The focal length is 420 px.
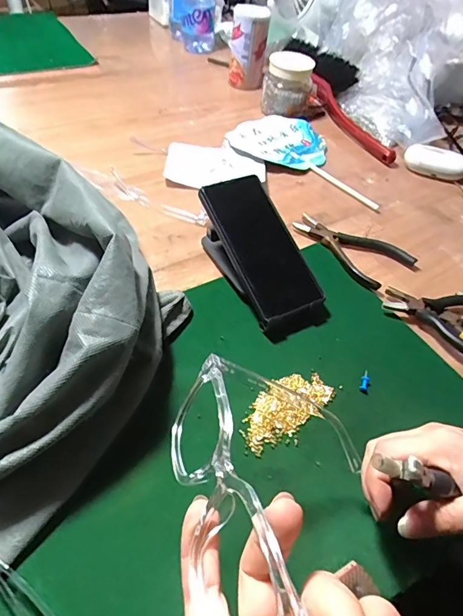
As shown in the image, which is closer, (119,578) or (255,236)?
(119,578)

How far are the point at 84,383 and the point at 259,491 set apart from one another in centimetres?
15.5

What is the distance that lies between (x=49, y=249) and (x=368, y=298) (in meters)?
0.323

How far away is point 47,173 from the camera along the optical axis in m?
0.389

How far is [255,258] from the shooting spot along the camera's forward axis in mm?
423

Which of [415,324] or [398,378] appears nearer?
[398,378]

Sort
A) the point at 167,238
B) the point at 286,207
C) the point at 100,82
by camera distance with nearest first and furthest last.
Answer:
1. the point at 167,238
2. the point at 286,207
3. the point at 100,82

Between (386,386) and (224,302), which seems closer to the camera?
(386,386)

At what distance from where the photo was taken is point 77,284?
0.310 metres

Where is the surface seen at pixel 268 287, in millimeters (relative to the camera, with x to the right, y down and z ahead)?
(37, -21, 415)

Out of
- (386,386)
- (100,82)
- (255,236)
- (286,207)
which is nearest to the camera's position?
(386,386)

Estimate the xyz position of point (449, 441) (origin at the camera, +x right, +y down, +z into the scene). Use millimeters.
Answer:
(132, 81, 253)

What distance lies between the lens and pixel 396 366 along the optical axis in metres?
0.408

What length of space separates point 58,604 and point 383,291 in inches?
15.59

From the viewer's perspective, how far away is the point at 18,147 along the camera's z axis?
0.397 metres

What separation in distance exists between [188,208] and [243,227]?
0.125m

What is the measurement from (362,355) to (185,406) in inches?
9.10

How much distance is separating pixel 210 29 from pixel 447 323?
77.7 cm

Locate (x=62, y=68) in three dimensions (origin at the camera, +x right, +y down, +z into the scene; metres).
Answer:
(-0.317, -0.451, 0.782)

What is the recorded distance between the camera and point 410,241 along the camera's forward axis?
52.2cm

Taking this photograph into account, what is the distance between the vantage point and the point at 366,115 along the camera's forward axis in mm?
713

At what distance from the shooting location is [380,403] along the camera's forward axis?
0.374 metres

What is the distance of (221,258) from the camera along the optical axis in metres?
0.457
